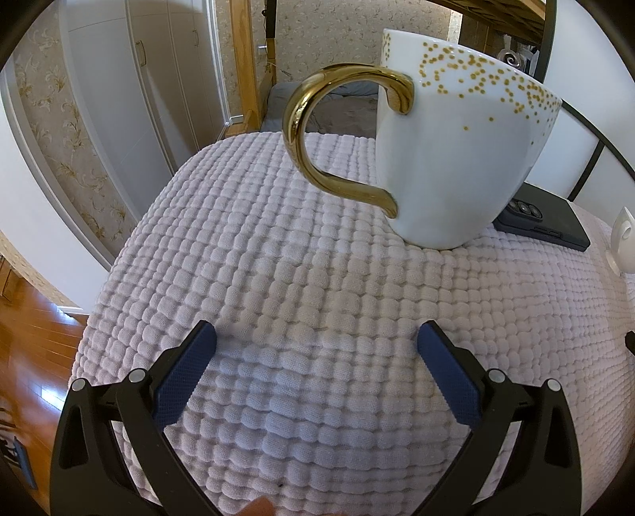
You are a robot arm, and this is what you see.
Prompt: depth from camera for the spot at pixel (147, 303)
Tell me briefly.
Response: Its depth is about 0.118 m.

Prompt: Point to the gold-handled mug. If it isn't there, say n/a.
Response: (457, 158)

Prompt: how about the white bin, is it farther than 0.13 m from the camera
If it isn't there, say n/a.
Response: n/a

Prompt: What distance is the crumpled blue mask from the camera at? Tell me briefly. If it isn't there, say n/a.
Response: n/a

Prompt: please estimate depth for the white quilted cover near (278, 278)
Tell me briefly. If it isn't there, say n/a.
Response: 0.129 m or so.

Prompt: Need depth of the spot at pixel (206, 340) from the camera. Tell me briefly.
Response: Roughly 0.098 m from the viewpoint.

